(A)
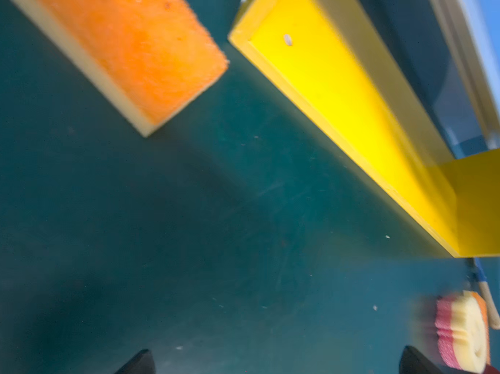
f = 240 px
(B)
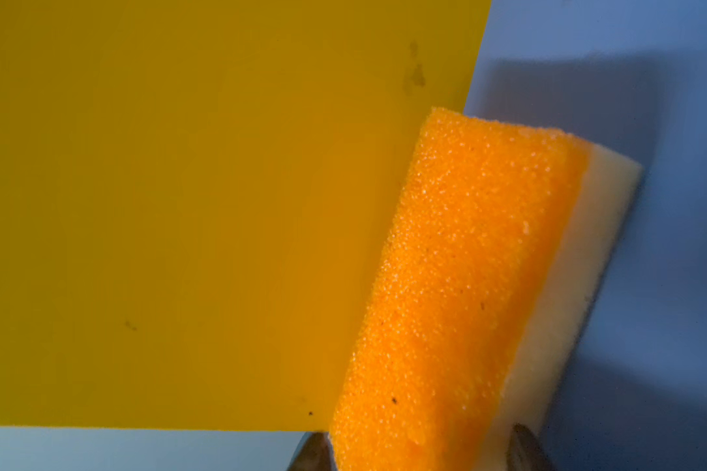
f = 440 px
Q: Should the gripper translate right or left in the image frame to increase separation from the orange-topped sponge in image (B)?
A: Left.
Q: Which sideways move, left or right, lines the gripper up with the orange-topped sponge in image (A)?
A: Left.
